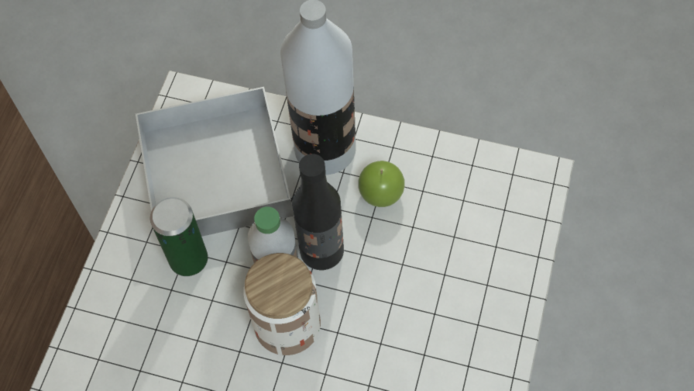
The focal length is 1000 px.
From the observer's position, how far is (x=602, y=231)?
2.386 metres

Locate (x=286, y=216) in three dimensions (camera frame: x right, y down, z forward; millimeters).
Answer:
(-82, 28, 1372)

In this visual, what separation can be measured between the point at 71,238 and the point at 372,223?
0.991 m

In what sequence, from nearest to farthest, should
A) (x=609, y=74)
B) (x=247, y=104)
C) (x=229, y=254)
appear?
(x=229, y=254), (x=247, y=104), (x=609, y=74)

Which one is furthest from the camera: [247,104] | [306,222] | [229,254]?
[247,104]

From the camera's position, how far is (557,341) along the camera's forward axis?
2.261m

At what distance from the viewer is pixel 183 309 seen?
4.317 feet

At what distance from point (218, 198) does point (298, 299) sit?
278 mm

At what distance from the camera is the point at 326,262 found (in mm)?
1317

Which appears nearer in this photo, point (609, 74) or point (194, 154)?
point (194, 154)

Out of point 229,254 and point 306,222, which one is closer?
point 306,222

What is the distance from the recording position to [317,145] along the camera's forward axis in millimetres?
1335

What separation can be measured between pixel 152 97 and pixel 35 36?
0.394 m

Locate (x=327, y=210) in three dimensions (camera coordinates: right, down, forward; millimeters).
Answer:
(-24, 18, 1205)

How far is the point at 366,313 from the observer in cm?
130.7

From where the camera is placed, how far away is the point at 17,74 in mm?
2647

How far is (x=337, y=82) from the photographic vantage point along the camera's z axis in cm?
121.7

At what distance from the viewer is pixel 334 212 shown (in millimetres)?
1217

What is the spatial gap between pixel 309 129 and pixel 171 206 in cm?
20.6

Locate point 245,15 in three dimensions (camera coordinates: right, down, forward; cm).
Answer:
(-27.5, -48.8, 271.8)

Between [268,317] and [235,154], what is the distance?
1.070ft

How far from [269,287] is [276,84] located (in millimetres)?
1491
